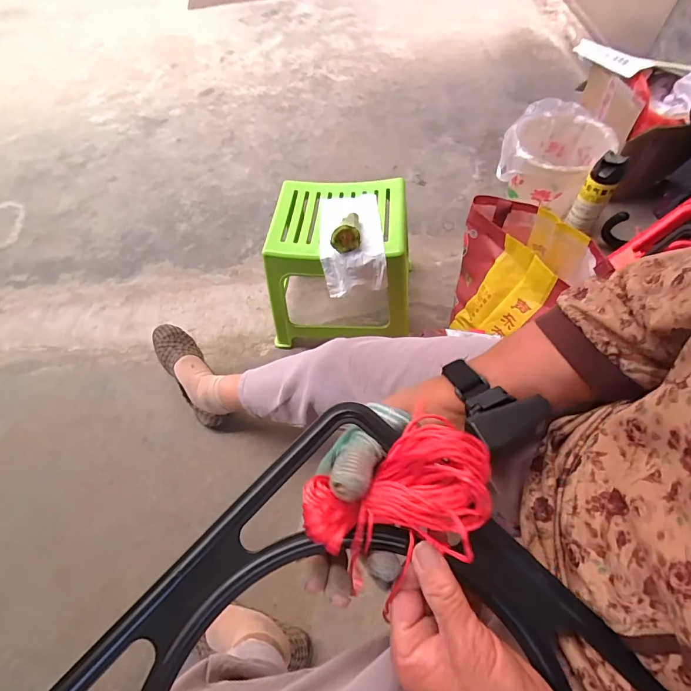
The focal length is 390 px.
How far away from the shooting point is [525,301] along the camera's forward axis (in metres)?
0.736

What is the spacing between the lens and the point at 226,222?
1.219m

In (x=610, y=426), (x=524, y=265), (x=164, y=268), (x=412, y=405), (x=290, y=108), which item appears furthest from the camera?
(x=290, y=108)

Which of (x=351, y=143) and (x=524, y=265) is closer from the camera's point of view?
(x=524, y=265)

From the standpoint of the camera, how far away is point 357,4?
1682 millimetres

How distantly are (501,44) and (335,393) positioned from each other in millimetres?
1577

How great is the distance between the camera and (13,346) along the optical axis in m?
1.021

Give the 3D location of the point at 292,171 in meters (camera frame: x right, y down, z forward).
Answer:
(-0.178, -0.582, 1.307)

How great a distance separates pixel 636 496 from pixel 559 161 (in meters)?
1.083

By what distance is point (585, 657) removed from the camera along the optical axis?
0.249m

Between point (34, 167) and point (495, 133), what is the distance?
1.625 metres

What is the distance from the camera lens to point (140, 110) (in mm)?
1520

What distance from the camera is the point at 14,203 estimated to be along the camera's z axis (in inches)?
52.69

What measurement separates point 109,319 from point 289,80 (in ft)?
3.766

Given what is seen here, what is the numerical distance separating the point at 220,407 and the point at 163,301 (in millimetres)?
454

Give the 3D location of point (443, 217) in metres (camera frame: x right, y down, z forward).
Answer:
(0.287, -0.374, 1.139)

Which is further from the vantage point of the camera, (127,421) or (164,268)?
(164,268)

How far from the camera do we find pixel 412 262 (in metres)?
1.073

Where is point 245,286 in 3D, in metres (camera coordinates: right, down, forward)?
(-0.281, -0.166, 1.097)

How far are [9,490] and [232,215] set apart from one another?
0.900 metres

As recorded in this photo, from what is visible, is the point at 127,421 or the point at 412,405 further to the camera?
the point at 127,421

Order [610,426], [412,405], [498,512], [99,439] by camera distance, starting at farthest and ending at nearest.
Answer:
[99,439] > [498,512] > [412,405] > [610,426]

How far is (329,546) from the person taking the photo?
0.250 m
